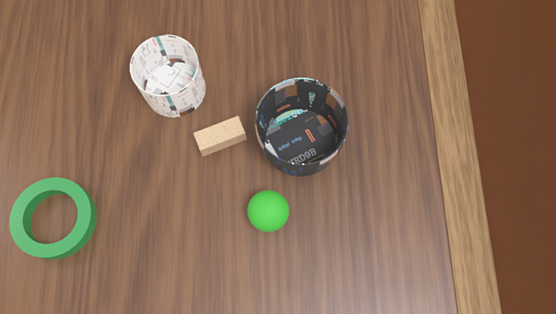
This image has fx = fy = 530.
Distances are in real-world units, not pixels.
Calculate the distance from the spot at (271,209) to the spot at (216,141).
13.4 centimetres
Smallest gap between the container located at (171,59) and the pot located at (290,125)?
10.0 centimetres
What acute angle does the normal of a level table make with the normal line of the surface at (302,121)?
0°
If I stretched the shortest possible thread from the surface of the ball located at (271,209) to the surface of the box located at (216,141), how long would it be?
9.0 centimetres
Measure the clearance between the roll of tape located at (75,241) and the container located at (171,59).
15.3 centimetres
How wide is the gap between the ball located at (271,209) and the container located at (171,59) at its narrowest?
16.9 centimetres
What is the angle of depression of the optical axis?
72°
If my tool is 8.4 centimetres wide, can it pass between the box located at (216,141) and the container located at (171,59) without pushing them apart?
no
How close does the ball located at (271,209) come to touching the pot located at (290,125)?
3.1 centimetres
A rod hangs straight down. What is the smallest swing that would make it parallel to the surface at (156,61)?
1°
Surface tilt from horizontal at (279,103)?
82°
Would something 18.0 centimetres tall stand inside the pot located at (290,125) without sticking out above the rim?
no
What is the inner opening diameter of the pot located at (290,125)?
12.1 centimetres
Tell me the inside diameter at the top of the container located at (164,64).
9.3 centimetres
